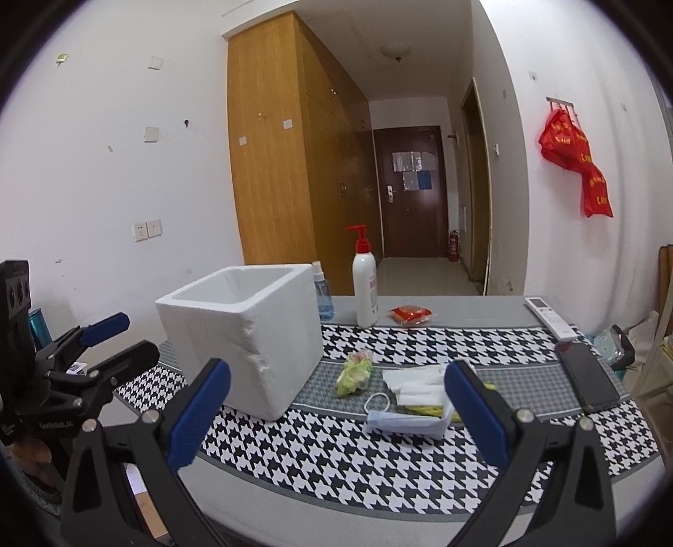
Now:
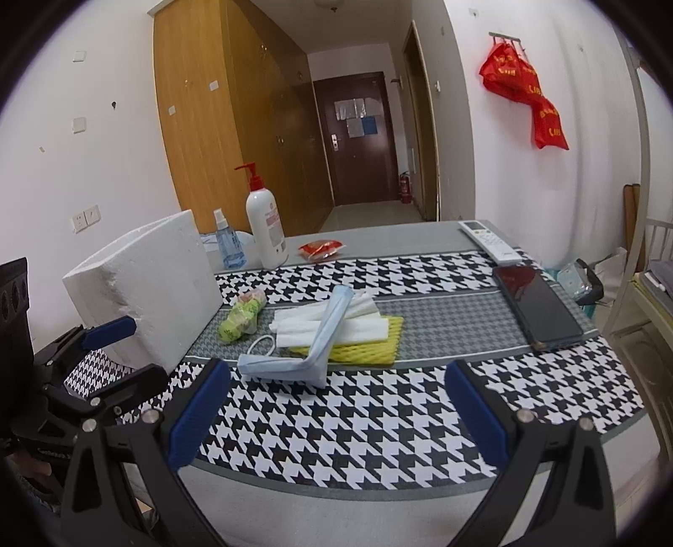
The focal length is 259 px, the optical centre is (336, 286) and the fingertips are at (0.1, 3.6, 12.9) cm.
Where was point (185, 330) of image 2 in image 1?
[296, 380]
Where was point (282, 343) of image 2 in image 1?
[403, 402]
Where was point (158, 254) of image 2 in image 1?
[286, 306]
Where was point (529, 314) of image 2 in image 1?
[582, 383]
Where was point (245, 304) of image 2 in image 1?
[360, 363]
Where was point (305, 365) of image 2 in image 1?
[440, 423]
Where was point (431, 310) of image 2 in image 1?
[512, 379]
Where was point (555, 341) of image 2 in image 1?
[599, 404]
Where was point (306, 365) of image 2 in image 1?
[441, 422]
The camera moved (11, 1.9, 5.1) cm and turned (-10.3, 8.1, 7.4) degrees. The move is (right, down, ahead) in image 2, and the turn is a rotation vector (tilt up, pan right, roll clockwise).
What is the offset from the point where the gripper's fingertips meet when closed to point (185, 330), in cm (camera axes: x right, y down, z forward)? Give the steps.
Same point in image 1: (296, 380)
Lens distortion: too large to triangulate
Depth ~ 29.7 cm
Right of the camera ~ -20.1 cm
Down from the camera ~ 5.8 cm
From the fingertips = (right, down, depth) - fingertips = (-20.1, 5.8, 29.7) - (0.1, 3.6, 12.9) = (-20.2, 2.2, 16.8) cm
Between the fingers? no
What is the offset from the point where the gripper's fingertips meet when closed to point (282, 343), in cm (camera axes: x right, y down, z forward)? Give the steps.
Same point in image 1: (403, 402)
Lens distortion: too large to triangulate
Depth ~ 26.1 cm
Right of the camera ~ -5.6 cm
Down from the camera ~ 6.0 cm
From the fingertips = (right, down, depth) - fingertips = (-5.6, 6.0, 26.1) - (0.1, 3.6, 12.9) = (-5.7, 2.4, 13.2) cm
Between the fingers? no
